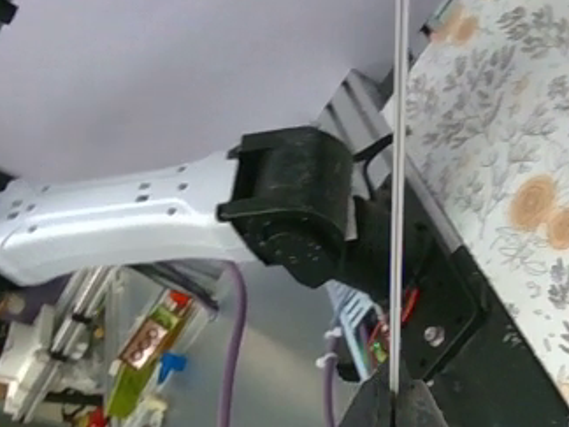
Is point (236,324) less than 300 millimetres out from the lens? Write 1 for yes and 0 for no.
0
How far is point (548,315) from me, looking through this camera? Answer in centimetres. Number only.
42.3
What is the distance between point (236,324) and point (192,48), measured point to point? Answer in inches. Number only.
10.9
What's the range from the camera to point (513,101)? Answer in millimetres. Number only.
543
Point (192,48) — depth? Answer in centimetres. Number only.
77.7
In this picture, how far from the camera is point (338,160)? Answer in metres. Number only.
0.497
